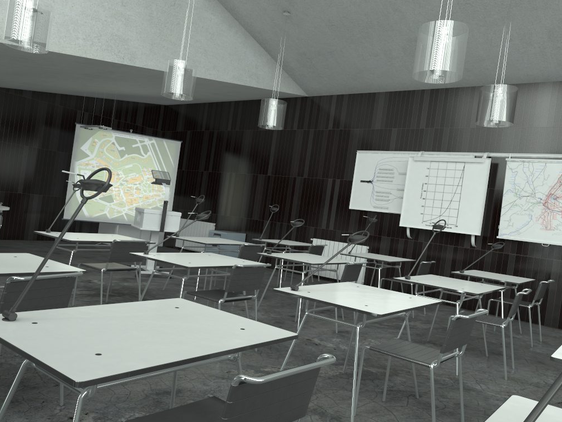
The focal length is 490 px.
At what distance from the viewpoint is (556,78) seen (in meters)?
6.58

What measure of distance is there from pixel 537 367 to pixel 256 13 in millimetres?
5738

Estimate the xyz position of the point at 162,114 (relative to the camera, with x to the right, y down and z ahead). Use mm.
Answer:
(-2756, -2245, 11470)

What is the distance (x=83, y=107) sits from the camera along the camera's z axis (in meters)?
9.91

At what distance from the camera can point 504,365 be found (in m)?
3.86

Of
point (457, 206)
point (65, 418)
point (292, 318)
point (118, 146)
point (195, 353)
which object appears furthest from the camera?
point (118, 146)

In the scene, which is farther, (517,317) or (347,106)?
(347,106)

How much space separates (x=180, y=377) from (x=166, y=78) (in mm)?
3460

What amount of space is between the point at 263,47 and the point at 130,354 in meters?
7.22

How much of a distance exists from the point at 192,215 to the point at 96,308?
879 cm

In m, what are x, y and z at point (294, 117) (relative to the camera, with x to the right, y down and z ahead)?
(0.25, -1.74, 9.22)

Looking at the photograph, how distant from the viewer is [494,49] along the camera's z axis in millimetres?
6399

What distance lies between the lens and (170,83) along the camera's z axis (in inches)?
211

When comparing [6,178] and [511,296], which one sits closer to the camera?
[511,296]

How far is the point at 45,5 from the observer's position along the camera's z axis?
414 cm

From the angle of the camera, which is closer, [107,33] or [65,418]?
[65,418]

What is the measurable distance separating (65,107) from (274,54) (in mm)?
4417

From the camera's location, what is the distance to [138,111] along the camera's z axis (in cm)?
1095

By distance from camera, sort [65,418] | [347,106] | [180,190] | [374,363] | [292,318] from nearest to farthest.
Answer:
1. [65,418]
2. [374,363]
3. [292,318]
4. [347,106]
5. [180,190]

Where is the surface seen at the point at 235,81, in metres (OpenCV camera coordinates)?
(-0.70, -1.99, 7.55)

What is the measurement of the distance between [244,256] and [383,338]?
1.80 metres

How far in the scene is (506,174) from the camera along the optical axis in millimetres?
6727

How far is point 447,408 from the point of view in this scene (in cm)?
311
